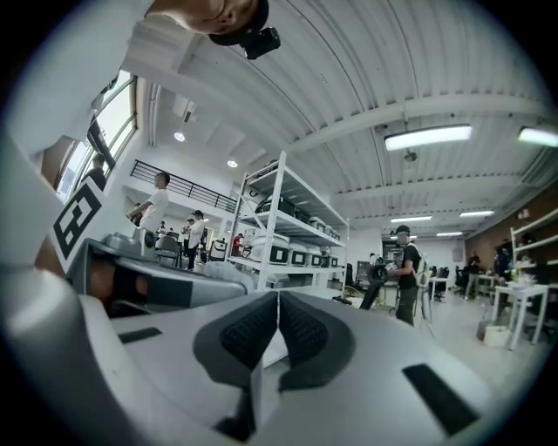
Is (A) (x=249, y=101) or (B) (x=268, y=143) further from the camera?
(B) (x=268, y=143)

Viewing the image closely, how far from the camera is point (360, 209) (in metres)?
3.97

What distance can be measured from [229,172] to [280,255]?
641.0cm

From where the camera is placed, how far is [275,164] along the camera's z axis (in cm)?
112.8

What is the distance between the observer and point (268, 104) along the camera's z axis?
1380 mm

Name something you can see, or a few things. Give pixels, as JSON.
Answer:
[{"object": "grey clothing", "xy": [228, 273]}]

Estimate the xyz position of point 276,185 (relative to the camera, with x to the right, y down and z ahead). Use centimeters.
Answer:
(-2.7, -28.9, 100.4)

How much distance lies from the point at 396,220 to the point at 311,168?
119.58 inches

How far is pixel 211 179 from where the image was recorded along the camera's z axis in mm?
5874

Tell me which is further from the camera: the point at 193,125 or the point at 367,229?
the point at 367,229

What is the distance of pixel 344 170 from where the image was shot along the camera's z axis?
2.41 metres

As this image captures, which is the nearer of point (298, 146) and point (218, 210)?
point (298, 146)

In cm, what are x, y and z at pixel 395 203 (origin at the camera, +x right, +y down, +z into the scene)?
(327.6, -55.9, 303.0)

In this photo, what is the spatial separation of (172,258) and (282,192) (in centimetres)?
254.5

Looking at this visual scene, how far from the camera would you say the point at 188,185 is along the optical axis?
5.23 metres

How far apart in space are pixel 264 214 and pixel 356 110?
1727 millimetres

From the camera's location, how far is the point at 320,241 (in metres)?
2.04

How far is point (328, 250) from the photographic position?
8.229ft
